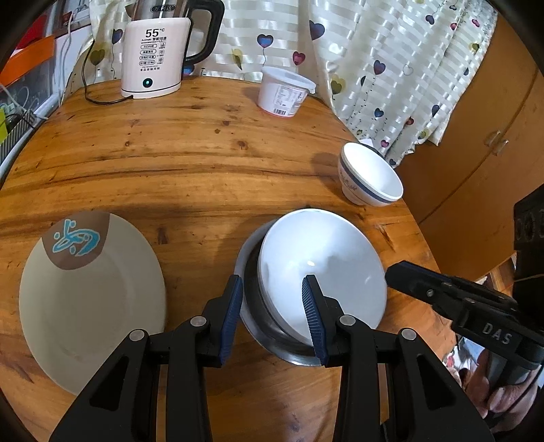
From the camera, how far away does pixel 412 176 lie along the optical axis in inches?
33.85

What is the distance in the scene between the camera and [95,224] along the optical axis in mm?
132

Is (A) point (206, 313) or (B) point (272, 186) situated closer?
(A) point (206, 313)

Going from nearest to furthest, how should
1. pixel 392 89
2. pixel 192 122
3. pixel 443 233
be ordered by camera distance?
1. pixel 192 122
2. pixel 392 89
3. pixel 443 233

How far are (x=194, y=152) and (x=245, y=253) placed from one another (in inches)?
7.15

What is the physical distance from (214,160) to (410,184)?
1013 millimetres

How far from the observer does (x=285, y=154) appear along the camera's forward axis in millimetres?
317

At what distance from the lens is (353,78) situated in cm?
52.2

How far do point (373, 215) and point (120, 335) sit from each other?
35.0 centimetres

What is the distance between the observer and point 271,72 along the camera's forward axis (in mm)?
325

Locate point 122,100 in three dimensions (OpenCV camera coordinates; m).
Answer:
(-0.300, -0.259, 0.284)

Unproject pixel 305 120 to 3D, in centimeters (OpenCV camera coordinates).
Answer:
(8.0, -24.6, 43.0)

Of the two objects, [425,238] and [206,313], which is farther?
[425,238]

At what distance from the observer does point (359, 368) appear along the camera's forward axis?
53 millimetres

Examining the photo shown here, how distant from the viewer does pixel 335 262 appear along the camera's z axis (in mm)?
182

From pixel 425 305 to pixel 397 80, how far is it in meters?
0.86

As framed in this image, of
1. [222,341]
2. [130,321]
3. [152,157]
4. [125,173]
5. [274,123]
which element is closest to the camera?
[222,341]

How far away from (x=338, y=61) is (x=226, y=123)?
16.19 inches

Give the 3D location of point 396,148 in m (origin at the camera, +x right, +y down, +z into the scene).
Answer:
(0.607, -0.382, 0.822)

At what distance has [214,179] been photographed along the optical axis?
241 millimetres

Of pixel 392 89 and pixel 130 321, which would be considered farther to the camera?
pixel 392 89

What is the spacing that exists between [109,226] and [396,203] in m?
0.44

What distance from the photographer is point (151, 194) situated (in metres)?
0.20
